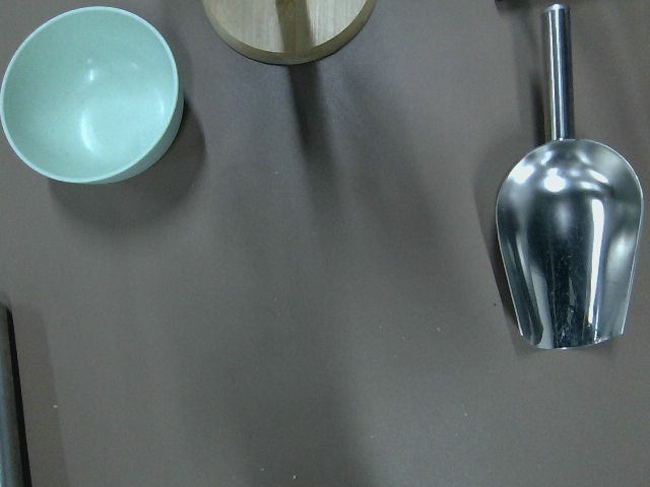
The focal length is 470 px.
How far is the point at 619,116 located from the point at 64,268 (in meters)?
0.451

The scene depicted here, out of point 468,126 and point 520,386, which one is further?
point 468,126

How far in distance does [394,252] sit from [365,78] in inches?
5.62

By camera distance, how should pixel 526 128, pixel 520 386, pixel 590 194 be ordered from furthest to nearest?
pixel 526 128
pixel 520 386
pixel 590 194

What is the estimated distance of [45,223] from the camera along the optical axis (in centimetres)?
38.7

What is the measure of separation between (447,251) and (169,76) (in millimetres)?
250

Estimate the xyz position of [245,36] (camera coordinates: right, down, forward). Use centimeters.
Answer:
(-6.6, -16.8, 38.2)

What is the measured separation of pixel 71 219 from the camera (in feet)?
1.264

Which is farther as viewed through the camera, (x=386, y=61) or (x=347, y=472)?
(x=386, y=61)

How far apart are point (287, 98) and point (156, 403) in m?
0.261

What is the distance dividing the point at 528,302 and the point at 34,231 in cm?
39.1

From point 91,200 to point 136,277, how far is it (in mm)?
76

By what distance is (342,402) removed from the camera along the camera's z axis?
349 mm

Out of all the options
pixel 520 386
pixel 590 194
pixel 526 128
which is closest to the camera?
pixel 590 194

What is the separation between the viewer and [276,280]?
0.365 meters

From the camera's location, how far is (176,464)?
354 mm

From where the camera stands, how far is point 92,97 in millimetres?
386

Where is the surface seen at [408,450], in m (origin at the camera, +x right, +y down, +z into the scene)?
(0.060, 0.152, 0.341)

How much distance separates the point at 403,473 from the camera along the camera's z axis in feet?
1.115

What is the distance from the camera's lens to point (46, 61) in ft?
1.180

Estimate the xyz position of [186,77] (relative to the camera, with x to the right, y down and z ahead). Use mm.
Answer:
(-117, -138, 393)

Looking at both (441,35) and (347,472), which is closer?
(347,472)

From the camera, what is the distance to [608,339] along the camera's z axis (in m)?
0.338
